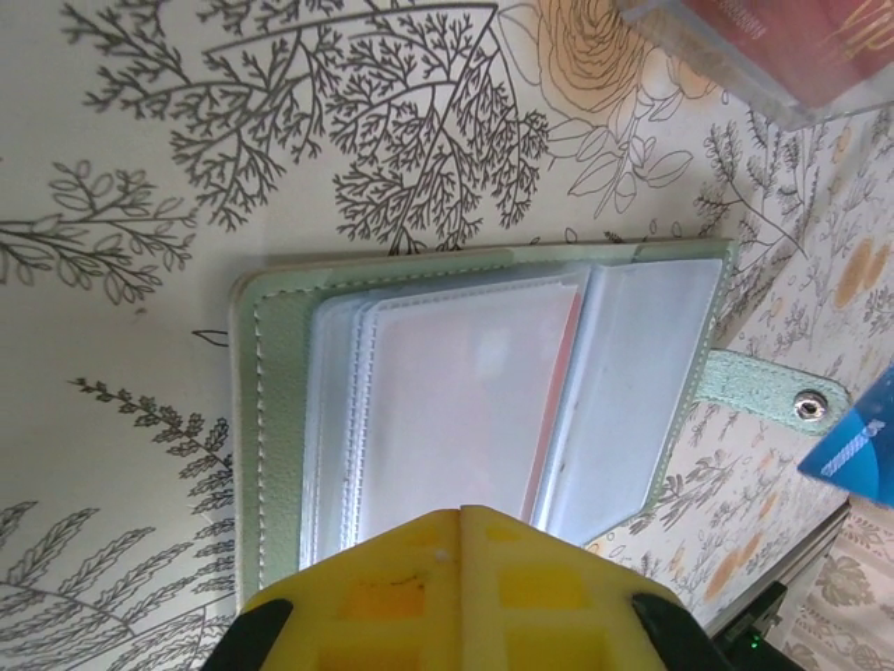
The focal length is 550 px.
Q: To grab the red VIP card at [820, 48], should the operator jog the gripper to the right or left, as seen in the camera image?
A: Right
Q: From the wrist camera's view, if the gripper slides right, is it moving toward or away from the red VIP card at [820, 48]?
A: Toward
